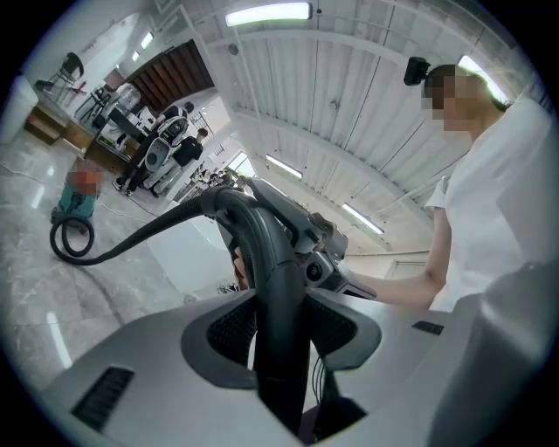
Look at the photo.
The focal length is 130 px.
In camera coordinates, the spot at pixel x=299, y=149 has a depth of 2.8 meters.
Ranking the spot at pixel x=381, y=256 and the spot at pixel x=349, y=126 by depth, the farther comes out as the spot at pixel x=381, y=256.
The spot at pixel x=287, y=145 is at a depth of 2.9 meters.
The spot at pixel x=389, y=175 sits 1.8 meters from the camera.
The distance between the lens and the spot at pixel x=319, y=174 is 3.1 meters.
